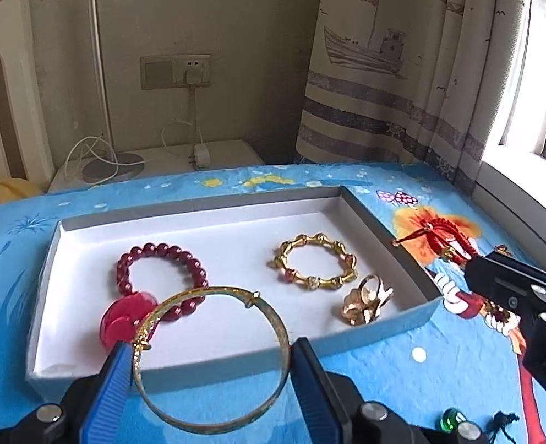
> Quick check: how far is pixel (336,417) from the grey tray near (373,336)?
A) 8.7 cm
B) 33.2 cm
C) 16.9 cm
C
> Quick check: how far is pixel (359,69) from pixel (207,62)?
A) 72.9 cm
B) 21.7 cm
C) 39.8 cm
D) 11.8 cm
C
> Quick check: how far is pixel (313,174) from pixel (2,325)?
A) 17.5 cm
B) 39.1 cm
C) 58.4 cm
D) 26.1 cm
B
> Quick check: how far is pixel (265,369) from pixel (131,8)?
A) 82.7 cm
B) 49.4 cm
A
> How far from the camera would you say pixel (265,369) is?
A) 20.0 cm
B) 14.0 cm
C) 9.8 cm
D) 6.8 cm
A
